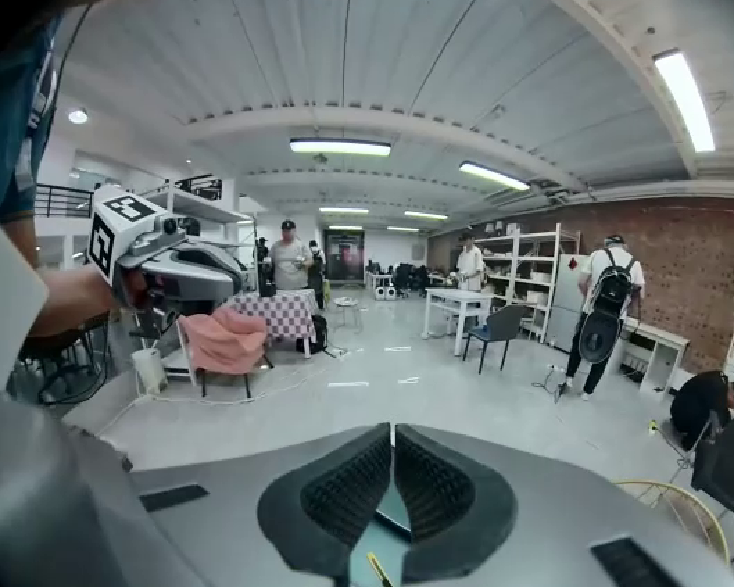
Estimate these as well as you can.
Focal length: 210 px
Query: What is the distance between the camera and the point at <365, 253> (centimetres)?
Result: 657.9 centimetres
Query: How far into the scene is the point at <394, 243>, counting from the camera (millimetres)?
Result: 6411 millimetres
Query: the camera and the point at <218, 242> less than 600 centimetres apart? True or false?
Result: true
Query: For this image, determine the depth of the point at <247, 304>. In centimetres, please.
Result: 249.8 centimetres
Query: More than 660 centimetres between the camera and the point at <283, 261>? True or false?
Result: false
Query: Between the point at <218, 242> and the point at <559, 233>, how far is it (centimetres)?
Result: 524.0 centimetres
